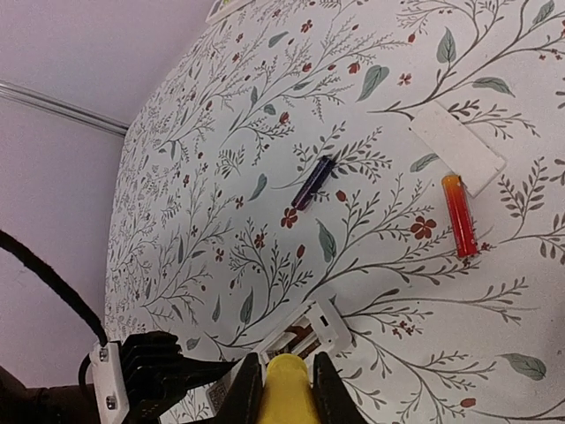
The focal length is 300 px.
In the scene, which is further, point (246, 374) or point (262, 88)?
point (262, 88)

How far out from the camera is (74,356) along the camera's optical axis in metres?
0.495

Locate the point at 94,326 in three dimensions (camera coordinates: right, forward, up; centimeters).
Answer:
(-9.0, 11.6, -5.5)

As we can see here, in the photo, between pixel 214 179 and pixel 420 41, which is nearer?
pixel 420 41

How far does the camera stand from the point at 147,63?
0.581 m

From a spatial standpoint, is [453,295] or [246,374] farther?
[453,295]

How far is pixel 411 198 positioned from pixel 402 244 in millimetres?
27

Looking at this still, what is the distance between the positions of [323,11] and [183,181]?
0.266 meters

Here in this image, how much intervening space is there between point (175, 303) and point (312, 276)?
206 mm

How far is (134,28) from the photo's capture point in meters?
0.489

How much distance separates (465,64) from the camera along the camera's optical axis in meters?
0.150

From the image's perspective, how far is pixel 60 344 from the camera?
483mm

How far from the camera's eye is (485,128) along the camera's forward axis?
0.138 m

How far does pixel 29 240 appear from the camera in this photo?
50.8 cm

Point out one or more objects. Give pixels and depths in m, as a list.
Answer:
- dark battery (312, 183): 0.213 m
- reddish battery (459, 215): 0.135 m
- small white cover (457, 147): 0.146 m

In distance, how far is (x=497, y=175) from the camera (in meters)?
0.130

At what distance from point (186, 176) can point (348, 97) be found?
9.45 inches

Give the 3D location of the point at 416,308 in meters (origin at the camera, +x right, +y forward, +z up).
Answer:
(0.072, 0.147, -0.053)
